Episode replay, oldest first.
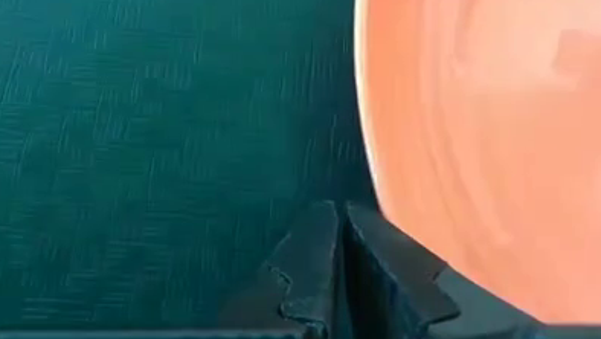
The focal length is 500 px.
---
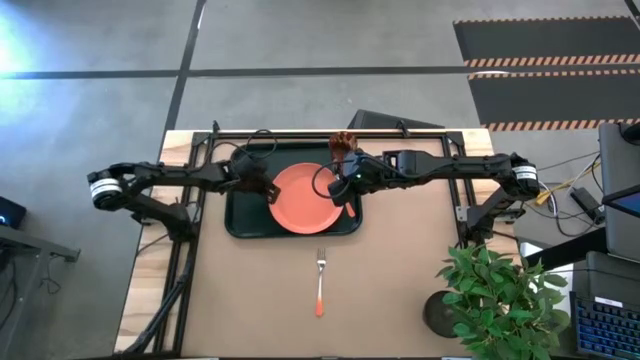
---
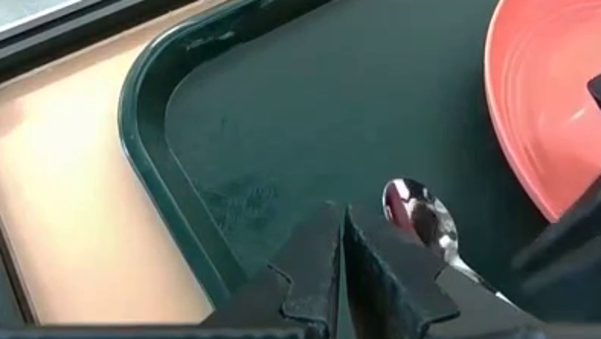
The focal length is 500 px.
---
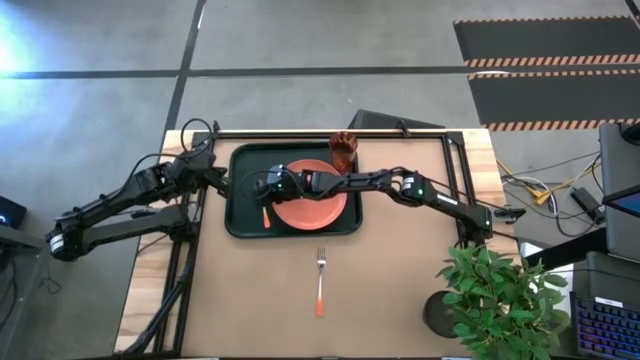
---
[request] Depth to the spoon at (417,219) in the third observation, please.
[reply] 276 mm.
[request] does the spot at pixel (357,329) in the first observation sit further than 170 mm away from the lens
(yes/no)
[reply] No.
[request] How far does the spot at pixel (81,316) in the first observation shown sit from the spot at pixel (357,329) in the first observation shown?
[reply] 80 mm.
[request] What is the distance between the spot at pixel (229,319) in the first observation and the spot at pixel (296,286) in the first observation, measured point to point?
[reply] 12 mm.
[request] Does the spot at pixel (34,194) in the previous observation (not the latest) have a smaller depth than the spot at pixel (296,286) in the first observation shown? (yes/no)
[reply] No.
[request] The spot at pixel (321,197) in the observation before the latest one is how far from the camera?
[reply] 294 mm.
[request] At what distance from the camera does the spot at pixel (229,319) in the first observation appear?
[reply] 59 mm.
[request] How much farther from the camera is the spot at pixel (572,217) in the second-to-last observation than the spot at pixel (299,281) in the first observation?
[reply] 159 mm.
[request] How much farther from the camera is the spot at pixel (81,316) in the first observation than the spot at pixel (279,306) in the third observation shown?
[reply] 68 mm.
